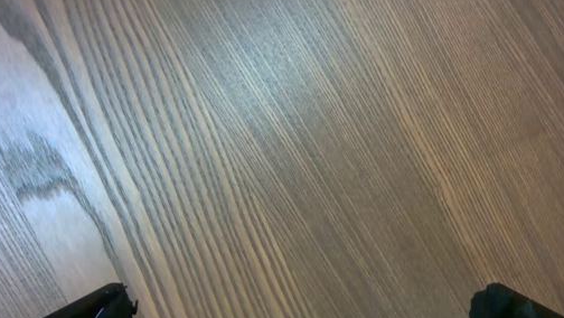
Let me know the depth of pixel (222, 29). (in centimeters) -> 28.0cm.
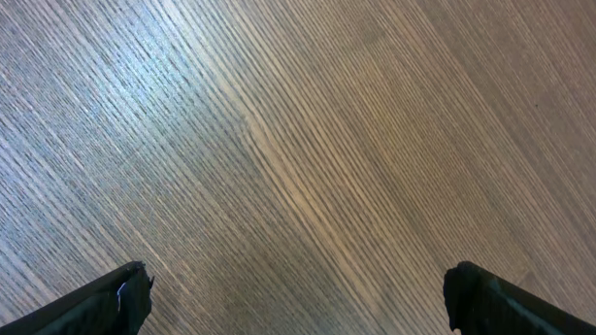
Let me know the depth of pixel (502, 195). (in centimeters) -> 18.7cm.
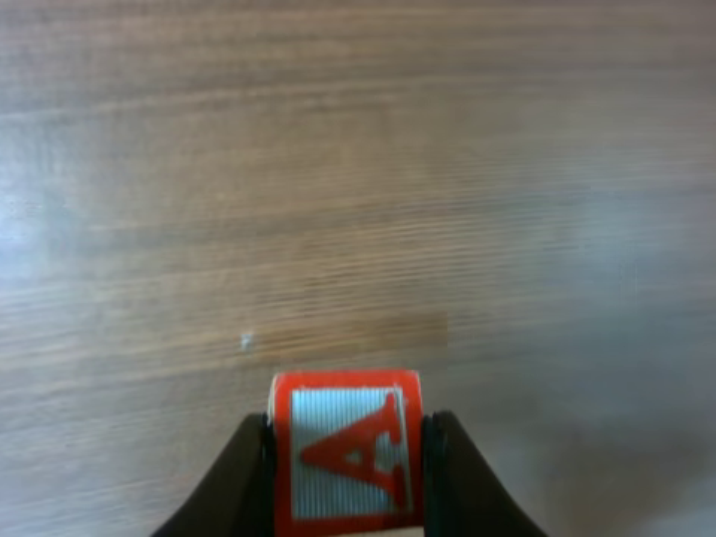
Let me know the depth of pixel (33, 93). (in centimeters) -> 17.8cm.
